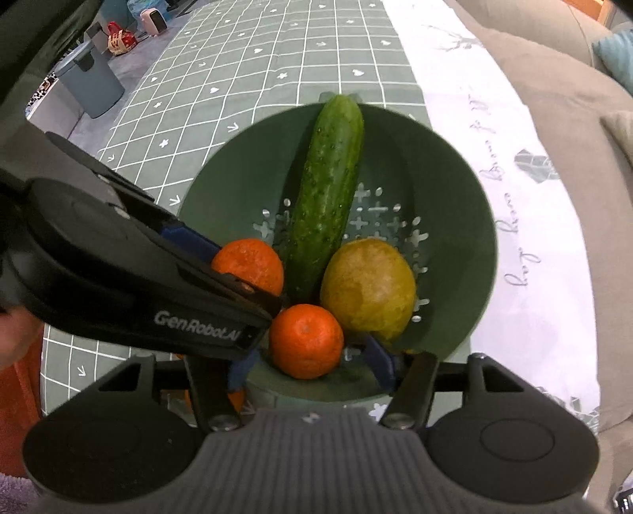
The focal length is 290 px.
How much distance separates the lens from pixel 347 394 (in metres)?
0.13

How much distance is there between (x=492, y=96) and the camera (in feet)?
0.94

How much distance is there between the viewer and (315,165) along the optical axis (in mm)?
185

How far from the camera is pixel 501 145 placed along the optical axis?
25.7cm

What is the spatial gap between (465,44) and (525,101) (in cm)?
15.1

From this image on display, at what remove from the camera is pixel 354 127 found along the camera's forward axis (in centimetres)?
17.8

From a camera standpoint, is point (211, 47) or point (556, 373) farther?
point (211, 47)

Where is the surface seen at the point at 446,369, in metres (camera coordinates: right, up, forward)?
(0.045, -0.034, 0.088)

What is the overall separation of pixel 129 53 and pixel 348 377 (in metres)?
2.38

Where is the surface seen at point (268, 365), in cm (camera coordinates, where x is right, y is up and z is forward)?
(-2.4, -5.5, 15.7)

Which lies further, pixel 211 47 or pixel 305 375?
pixel 211 47

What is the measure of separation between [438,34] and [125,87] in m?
1.60

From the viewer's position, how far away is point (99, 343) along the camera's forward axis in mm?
238

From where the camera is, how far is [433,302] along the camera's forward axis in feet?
0.63

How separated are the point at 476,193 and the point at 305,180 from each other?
111 millimetres

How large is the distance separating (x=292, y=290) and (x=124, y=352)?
0.18 metres

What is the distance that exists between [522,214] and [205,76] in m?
0.46

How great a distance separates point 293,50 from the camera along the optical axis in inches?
13.93

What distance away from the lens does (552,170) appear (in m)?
0.24

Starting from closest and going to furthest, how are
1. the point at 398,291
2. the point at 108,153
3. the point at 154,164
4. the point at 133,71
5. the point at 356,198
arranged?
the point at 398,291 < the point at 356,198 < the point at 154,164 < the point at 108,153 < the point at 133,71

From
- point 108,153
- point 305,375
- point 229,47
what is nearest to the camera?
point 305,375

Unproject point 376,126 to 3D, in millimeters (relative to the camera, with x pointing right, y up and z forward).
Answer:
(46, 103, 197)

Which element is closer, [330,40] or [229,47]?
[330,40]
